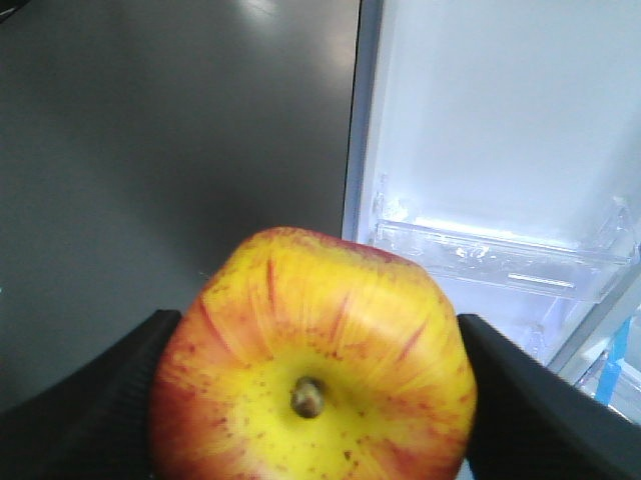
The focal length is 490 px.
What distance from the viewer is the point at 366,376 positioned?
0.091 meters

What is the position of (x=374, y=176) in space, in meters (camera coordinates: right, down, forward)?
(0.058, -0.052, 0.547)

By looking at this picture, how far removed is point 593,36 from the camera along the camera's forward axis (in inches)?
16.86

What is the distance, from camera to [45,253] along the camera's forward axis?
1124mm

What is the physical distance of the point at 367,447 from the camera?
90 millimetres

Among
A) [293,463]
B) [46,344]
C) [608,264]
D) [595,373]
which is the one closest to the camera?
[293,463]

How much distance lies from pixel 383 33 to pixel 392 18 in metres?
0.014

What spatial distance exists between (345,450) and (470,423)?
0.026 metres

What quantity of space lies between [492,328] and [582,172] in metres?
0.491

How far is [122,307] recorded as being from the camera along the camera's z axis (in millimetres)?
1066

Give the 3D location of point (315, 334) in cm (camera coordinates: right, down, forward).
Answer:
(-0.1, 2.0, 9.0)

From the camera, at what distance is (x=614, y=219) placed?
0.549 metres

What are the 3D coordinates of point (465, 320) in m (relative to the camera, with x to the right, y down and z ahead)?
(0.033, 0.022, 0.113)

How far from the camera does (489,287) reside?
0.687 meters

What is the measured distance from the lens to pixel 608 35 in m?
0.425

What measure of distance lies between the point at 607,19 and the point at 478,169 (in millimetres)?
185

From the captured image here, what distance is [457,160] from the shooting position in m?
0.544

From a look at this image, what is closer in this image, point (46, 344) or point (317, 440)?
point (317, 440)

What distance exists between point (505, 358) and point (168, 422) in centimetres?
6.4

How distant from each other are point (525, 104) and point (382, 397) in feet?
1.511

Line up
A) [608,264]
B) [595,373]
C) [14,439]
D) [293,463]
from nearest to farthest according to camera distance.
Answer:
1. [14,439]
2. [293,463]
3. [608,264]
4. [595,373]

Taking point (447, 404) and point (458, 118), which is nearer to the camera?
point (447, 404)
